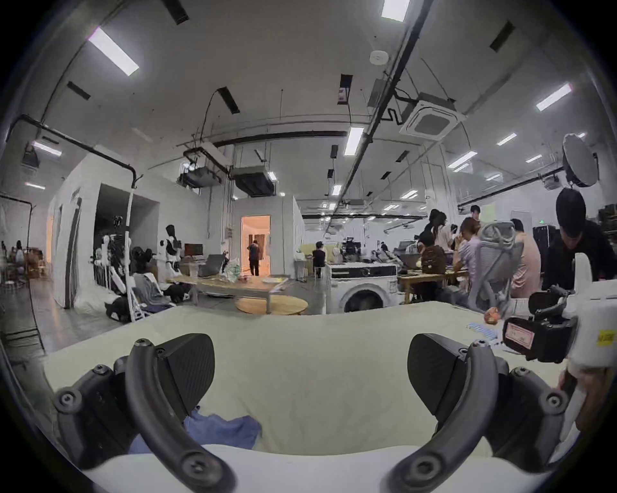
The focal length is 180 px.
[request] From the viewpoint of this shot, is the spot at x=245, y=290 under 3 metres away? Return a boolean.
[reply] True
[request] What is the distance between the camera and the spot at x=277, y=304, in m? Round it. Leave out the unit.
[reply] 1.90
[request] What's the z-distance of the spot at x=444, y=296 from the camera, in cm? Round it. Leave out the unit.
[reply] 135
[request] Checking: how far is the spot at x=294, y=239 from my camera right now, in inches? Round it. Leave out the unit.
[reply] 253
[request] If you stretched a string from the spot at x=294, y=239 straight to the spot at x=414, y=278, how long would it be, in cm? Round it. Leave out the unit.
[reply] 526
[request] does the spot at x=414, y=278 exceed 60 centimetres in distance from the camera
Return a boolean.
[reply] True
